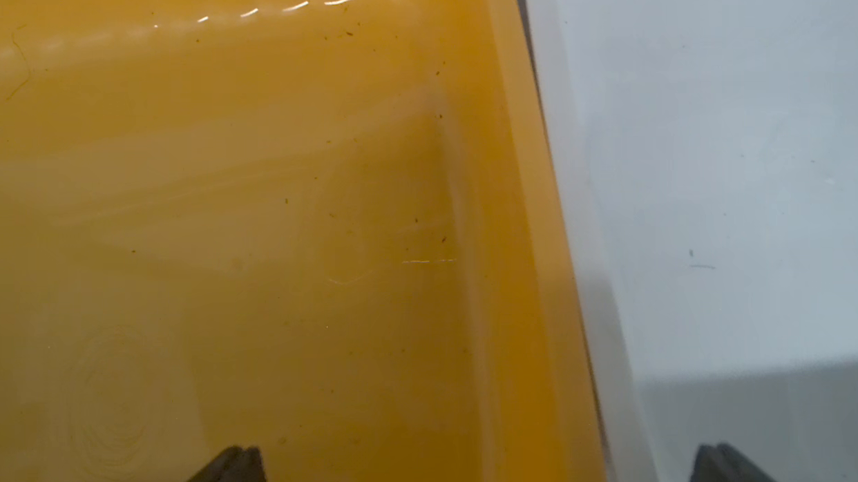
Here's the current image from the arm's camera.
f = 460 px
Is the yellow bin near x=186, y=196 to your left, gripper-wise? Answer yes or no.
Yes

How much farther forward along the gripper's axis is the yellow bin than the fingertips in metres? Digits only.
0.104

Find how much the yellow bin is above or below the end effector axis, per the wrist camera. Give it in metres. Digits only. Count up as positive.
0.007

